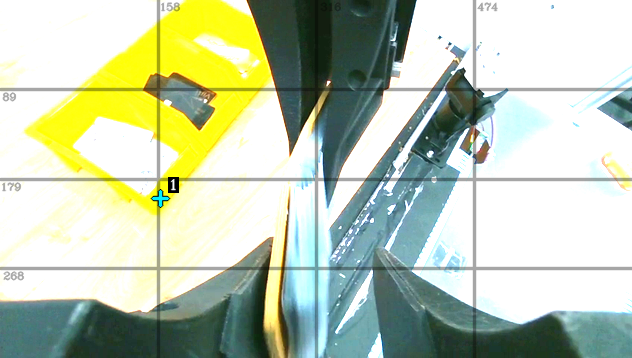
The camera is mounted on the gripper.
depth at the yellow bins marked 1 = 43.5 cm
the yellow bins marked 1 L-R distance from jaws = Left 22.1 cm
